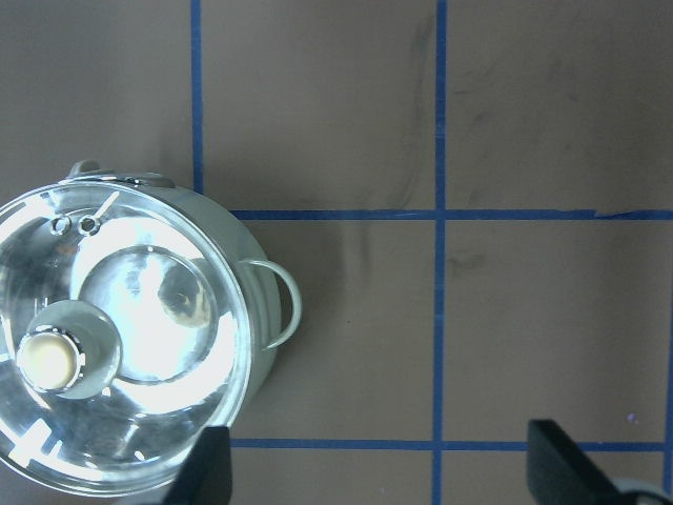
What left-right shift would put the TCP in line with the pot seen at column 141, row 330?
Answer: left by 7.2 in
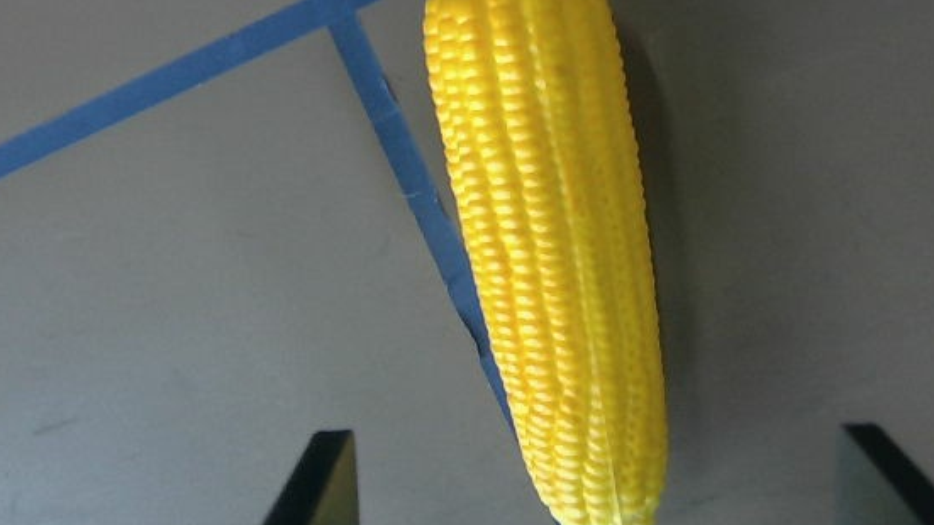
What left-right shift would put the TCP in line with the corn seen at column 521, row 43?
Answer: left by 0.6 in
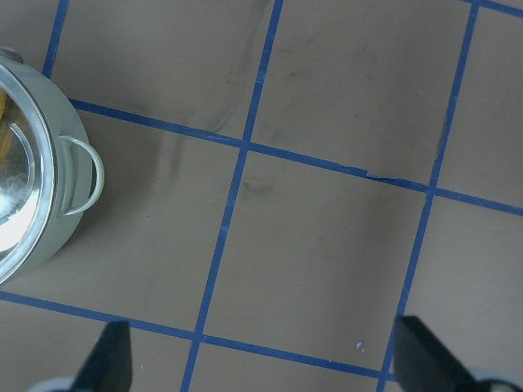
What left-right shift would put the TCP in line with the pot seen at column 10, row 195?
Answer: left by 8.9 in
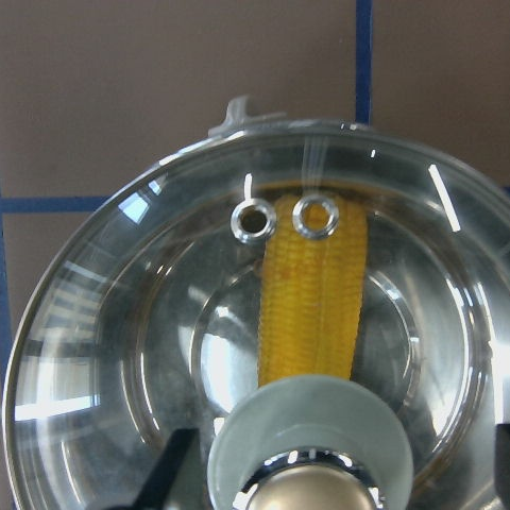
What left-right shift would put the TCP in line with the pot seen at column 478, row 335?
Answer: right by 3.0 in
